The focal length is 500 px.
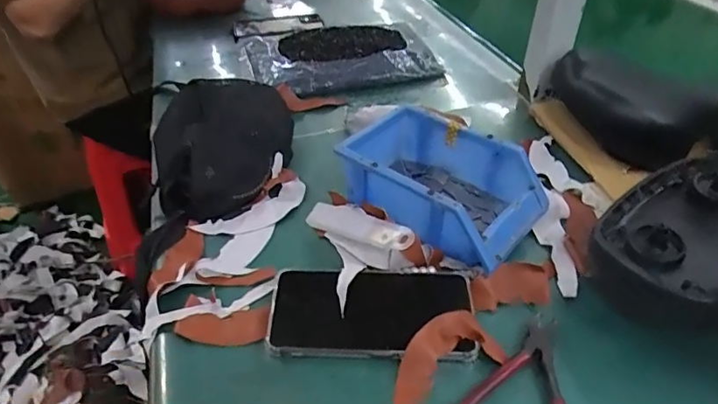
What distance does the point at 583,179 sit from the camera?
0.56 m

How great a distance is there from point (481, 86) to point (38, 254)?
4.421ft

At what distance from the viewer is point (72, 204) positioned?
1.71 metres

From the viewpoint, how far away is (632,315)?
1.354 ft

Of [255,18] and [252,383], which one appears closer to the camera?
[252,383]

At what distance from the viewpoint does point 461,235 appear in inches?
16.99

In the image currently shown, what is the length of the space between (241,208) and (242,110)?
0.632ft

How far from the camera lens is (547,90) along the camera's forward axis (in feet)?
2.25

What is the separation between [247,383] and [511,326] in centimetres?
21.8

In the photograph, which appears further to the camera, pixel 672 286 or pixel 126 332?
pixel 126 332

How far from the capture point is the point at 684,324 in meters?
0.40

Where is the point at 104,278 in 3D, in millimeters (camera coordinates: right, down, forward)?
(-696, 209, 1344)

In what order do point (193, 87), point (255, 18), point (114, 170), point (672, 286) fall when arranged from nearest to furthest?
point (672, 286)
point (193, 87)
point (255, 18)
point (114, 170)

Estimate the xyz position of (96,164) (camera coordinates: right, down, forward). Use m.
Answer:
(-0.669, -0.095, 1.254)

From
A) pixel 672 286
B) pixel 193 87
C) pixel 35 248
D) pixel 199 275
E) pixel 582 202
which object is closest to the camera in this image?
pixel 672 286

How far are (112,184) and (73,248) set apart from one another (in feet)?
0.97

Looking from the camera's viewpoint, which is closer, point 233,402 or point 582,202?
point 233,402

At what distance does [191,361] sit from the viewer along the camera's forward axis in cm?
39.5

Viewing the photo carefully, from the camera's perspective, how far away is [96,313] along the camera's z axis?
1223 mm

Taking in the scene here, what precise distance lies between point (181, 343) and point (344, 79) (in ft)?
1.51

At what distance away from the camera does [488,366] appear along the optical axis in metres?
0.38

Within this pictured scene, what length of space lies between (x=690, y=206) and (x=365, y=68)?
1.500ft

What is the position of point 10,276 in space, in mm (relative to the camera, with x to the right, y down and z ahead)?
(-976, 209, 1368)
